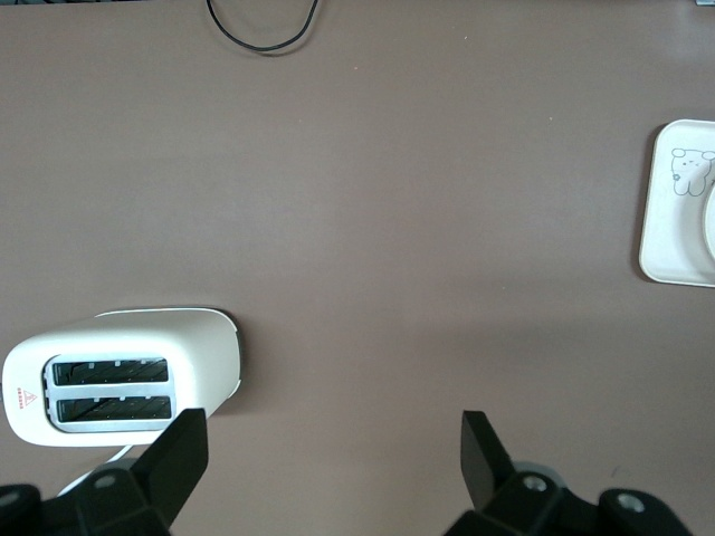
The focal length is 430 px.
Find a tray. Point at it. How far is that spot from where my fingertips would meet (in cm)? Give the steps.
Where the fingertips would meet: pixel (333, 436), depth ≈ 16.4 cm
Tray: pixel (678, 223), depth ≈ 59.3 cm
Forward = object depth − fingertip depth = 59.3 − 16.4 = 42.9 cm
Right of the fingertips ≈ 44.9 cm
Down from the fingertips ≈ -13.0 cm
Straight-line distance = √(forward² + right² + down²) = √(42.9² + 44.9² + (-13.0)²) = 63.4 cm
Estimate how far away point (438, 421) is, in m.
0.62
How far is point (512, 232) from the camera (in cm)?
60.3
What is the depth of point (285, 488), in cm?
62.9
